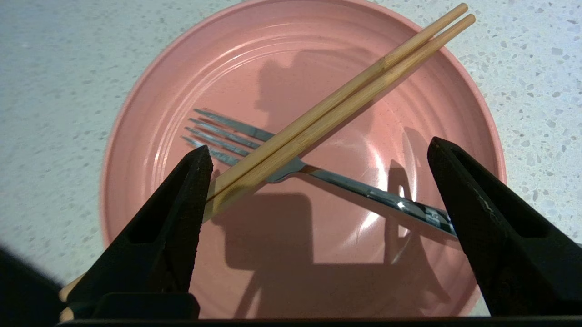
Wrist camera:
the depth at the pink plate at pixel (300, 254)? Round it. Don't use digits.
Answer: Sixteen centimetres.
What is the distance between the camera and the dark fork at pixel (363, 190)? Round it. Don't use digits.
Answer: Fourteen centimetres.
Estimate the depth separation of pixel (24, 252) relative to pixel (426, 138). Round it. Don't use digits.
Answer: Four centimetres.
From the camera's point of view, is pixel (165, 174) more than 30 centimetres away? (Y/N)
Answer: N.
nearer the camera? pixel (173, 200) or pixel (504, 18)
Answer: Pixel (173, 200).
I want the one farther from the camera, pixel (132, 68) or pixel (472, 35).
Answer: Pixel (132, 68).
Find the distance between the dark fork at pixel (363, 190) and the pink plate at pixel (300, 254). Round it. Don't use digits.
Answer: Five centimetres.
